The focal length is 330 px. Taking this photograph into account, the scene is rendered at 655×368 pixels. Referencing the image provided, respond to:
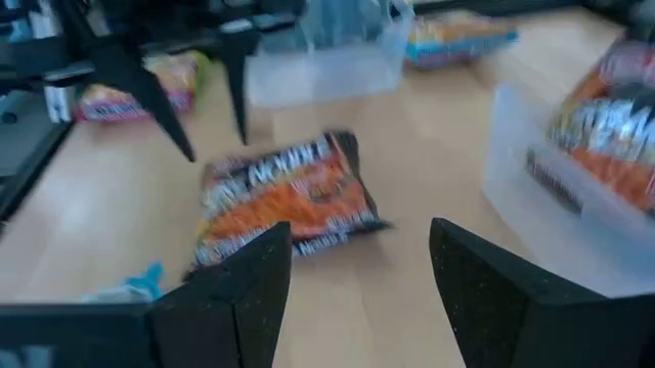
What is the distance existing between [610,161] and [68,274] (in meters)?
0.384

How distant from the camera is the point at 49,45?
0.603 ft

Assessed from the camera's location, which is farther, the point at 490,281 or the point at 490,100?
the point at 490,100

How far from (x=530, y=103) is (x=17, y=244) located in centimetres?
49.2

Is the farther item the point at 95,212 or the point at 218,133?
the point at 218,133

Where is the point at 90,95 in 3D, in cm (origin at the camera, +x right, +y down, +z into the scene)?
(-26.5, -9.8, 36.4)

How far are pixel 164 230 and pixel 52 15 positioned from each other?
158mm

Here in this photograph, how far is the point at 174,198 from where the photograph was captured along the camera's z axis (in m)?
0.292

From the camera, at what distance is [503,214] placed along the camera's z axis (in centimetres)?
25.1

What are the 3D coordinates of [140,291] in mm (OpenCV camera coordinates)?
(-116, 66, 202)

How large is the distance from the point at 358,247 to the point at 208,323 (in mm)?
199

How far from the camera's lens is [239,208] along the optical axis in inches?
9.09

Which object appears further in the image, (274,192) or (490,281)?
(274,192)

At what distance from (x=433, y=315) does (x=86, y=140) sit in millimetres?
396

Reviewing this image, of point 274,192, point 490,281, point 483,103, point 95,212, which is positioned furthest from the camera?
point 483,103

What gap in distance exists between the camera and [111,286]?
23.5cm

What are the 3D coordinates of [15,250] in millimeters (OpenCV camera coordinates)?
(-253, 54, 265)

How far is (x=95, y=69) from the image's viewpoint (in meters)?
0.196

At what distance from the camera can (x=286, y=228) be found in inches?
3.87

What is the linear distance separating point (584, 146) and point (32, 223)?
0.439 meters

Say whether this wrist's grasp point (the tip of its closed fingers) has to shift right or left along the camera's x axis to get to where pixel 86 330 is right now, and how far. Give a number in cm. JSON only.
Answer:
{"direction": "left", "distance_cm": 3.7}

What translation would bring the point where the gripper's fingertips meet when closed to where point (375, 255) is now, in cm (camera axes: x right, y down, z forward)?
(2.2, 3.2, 12.7)

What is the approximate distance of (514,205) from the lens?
0.797 ft

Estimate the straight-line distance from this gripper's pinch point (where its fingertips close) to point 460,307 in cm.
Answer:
3.6

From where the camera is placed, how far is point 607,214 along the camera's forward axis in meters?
0.165

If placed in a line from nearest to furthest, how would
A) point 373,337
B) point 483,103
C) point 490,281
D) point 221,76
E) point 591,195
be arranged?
point 490,281
point 591,195
point 373,337
point 483,103
point 221,76

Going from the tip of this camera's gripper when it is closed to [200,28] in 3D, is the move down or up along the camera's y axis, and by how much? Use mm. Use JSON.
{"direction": "up", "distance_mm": 121}
